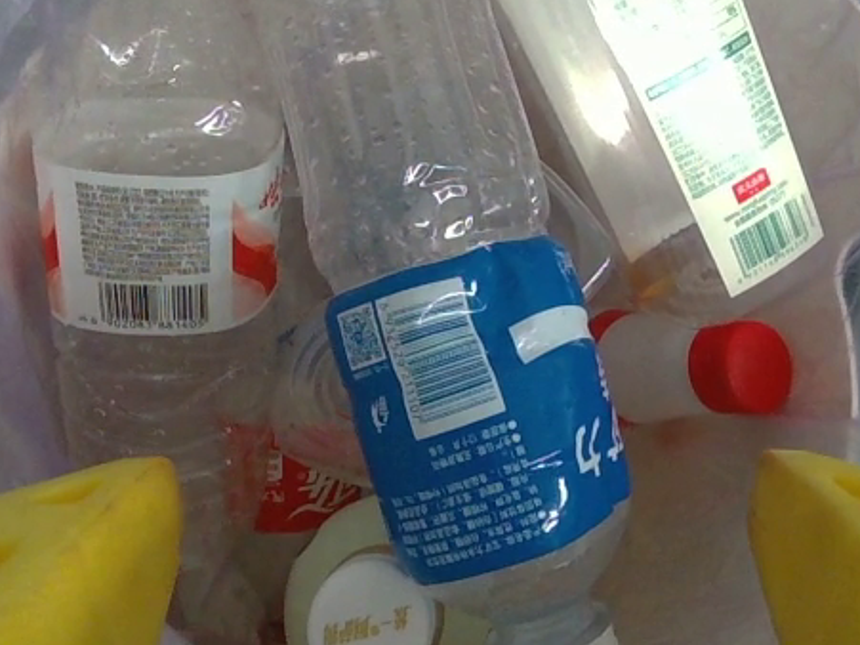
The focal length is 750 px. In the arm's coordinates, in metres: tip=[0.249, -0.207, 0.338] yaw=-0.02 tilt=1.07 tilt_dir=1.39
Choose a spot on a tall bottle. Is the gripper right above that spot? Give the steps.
Tall bottle: at (635, 46)
Where the gripper would land: (332, 608)
Gap right in the picture ≈ 0.056 m
Gap up in the picture ≈ 0.127 m
Picture right, in the arm's axes = (cos(yaw), sin(yaw)) = (cos(-0.02), sin(-0.02)) = (1.000, -0.020)
Picture up, in the arm's axes = (-sin(yaw), cos(yaw)) = (0.020, 1.000)
Move = gap right * picture right + gap up * picture up = 0.056 * (1.000, -0.020) + 0.127 * (0.020, 1.000) = (0.059, 0.126) m
New position = tip + move = (0.249, -0.207) + (0.059, 0.126) = (0.308, -0.081) m
Length of the move = sqrt(0.059^2 + 0.126^2) = 0.139 m
Lined up (within 0.02 m)? 0.139 >= 0.02, so no
